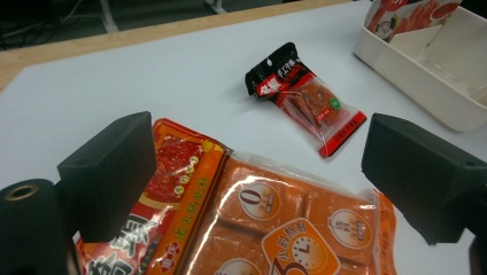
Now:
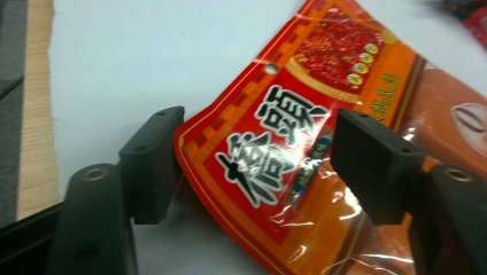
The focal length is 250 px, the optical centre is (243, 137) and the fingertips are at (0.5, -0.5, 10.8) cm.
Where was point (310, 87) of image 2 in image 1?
[147, 206]
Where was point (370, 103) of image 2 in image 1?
[187, 206]
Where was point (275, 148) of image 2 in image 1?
[119, 262]
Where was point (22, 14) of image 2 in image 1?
out of view
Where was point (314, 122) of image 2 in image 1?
[147, 233]
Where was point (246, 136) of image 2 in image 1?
[99, 260]
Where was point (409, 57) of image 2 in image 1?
[218, 158]
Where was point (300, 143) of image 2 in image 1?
[137, 252]
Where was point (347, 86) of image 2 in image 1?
[173, 197]
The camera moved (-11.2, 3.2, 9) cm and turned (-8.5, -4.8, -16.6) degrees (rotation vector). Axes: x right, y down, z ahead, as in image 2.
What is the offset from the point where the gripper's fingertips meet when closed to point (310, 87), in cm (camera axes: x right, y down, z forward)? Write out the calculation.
In image 1: (147, 206)
Lens distortion: small
Without the rotation = (147, 206) rotated by (8.5, 4.8, 16.6) degrees = (162, 141)
Parallax in x = 162 - 310 = -148 px
Pixels from centre = 162 - 243 = -81 px
Depth = (focal length * move right - pixels from centre * move ahead) / parallax = (250 * (-11.2) - (-81) * 9) / (-148) = (-2800 - (-729)) / (-148) = -2071 / (-148) = 14.0 cm
Right of the camera = (x - centre x) * depth / focal length = (310 - 243) * 14.0 / 250 = 3.8 cm
Down from the camera = (y - centre y) * depth / focal length = (87 - 137) * 14.0 / 250 = -2.8 cm
From the fingertips = (right, down, depth) - fingertips = (3.8, -2.8, 14.0) - (0.5, -0.5, 10.8) = (3.3, -2.3, 3.2) cm
Between the fingers? no
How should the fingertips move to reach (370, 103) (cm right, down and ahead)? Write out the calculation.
In image 1: (187, 206)
Lens distortion: small
Without the rotation = (187, 206) rotated by (8.5, 4.8, 16.6) degrees = (198, 152)
Parallax in x = 198 - 370 = -172 px
Pixels from centre = 198 - 243 = -45 px
Depth = (focal length * move right - pixels from centre * move ahead) / parallax = (250 * (-11.2) - (-45) * 9) / (-172) = (-2800 - (-405)) / (-172) = -2395 / (-172) = 13.9 cm
Right of the camera = (x - centre x) * depth / focal length = (370 - 243) * 13.9 / 250 = 7.1 cm
Down from the camera = (y - centre y) * depth / focal length = (103 - 137) * 13.9 / 250 = -1.9 cm
From the fingertips = (right, down, depth) - fingertips = (7.1, -1.9, 13.9) - (0.5, -0.5, 10.8) = (6.6, -1.4, 3.1) cm
Between the fingers? no
